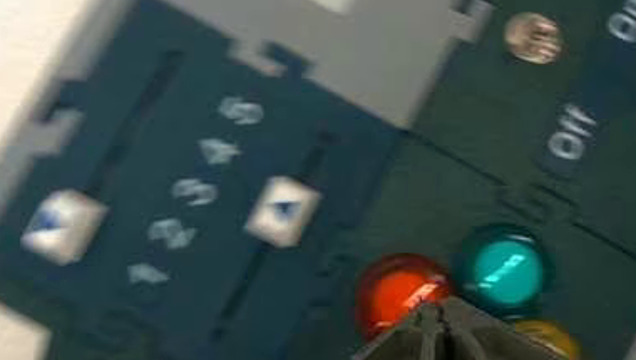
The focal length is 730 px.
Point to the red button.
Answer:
[397, 295]

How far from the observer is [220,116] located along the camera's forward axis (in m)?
0.241

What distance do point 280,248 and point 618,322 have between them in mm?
114

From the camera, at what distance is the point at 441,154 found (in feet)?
0.782

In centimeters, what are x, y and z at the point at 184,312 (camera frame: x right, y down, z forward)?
(-4.1, 4.2, 23.2)

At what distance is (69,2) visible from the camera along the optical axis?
1.102 feet

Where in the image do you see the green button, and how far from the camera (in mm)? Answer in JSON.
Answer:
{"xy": [501, 267], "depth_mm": 225}

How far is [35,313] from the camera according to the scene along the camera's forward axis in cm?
23.1

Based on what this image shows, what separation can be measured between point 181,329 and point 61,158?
66mm

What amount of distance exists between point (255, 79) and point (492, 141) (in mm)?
81

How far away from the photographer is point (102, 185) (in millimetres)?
237

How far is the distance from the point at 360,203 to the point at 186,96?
0.217 ft

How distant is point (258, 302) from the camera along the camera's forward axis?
0.232 metres

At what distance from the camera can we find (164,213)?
0.774 ft

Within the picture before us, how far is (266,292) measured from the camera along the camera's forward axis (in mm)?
233

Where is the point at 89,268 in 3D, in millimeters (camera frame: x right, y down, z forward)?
(-70, 28, 233)
